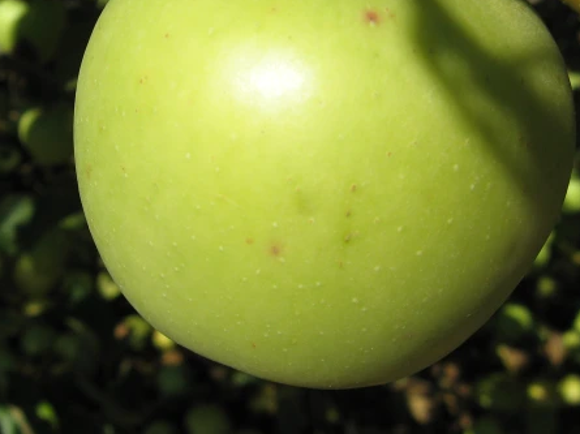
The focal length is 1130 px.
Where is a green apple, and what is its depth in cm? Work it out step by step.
Location: (321, 151)
Opposite edges: (74, 132), (567, 171)
Apparent size = √((567 − 74)² + (171 − 132)²) = 495 px
Physical size ≈ 7.6 cm
Depth = focal length × physical size / apparent size = 1130 × 7.6 / 495 = 17.3 cm
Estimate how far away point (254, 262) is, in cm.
17.6
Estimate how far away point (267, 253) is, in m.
0.17
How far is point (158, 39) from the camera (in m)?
0.17
